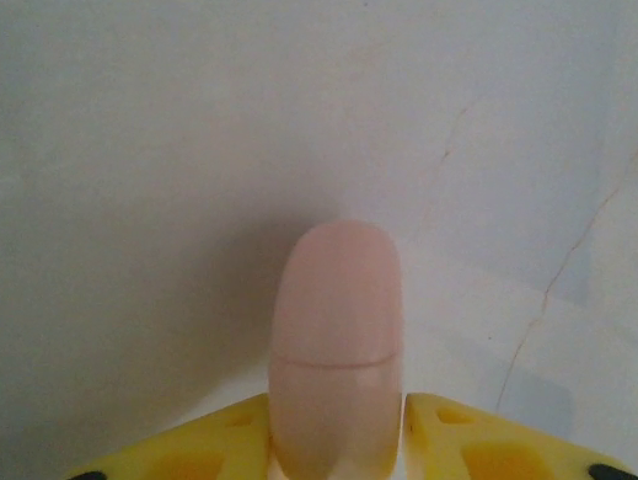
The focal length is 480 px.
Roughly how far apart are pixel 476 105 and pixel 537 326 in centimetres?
10.3

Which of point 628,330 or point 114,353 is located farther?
point 628,330

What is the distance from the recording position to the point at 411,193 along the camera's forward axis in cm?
11.9

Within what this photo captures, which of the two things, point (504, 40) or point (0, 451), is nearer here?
point (0, 451)

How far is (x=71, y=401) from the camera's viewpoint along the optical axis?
0.08m

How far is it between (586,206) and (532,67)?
0.245 feet

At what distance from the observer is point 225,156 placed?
8.6 centimetres

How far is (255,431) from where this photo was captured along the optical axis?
7.3 centimetres

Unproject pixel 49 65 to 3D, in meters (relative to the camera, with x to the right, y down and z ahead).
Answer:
(-0.037, -0.024, 0.067)

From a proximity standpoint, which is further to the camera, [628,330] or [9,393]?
[628,330]

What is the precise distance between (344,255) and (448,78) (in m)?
0.07

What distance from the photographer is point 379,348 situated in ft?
0.22

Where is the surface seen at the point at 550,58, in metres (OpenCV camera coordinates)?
(0.070, -0.055, 0.143)

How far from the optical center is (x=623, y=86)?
18.0cm

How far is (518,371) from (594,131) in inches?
3.76

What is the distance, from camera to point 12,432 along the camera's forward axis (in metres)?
0.08

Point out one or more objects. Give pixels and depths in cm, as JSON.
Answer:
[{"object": "pink oval charging case", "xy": [336, 337], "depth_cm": 6.5}]

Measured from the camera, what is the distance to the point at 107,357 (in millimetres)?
83
